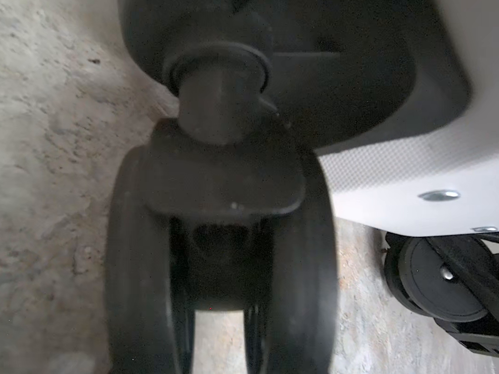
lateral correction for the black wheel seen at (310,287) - Right.
